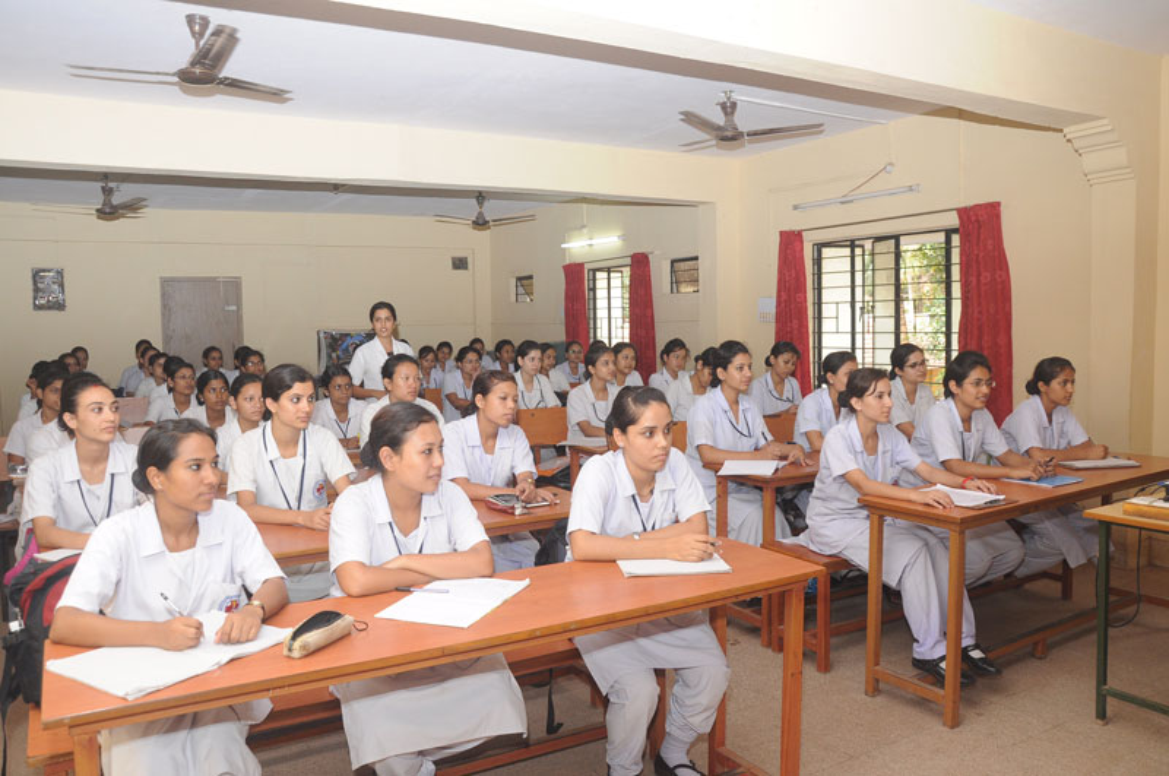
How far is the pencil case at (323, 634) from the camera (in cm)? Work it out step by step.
Opposite edges: (284, 653), (353, 618)
Actual span ≈ 18.5 cm
Span in the image = sqrt((353 - 284)^2 + (653 - 618)^2) = 77 px
Focal length ≈ 860 px
Distance from the camera = focal length * actual span / span in the image = 860 * 18.5 / 77 = 206.6 cm
